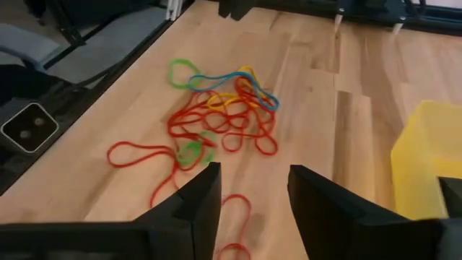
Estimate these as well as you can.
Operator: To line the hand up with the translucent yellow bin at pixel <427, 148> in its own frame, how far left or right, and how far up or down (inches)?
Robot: right 6.0 inches, down 1.1 inches
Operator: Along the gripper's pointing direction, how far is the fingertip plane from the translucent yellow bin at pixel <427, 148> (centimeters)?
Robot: 8.4 centimeters
